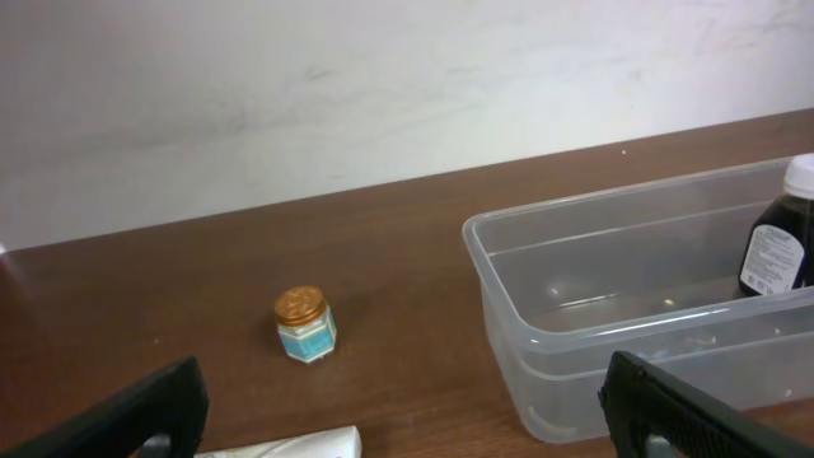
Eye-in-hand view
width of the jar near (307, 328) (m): 0.042
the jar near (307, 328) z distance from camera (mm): 315
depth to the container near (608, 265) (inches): 13.1
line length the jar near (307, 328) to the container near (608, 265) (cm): 24.5
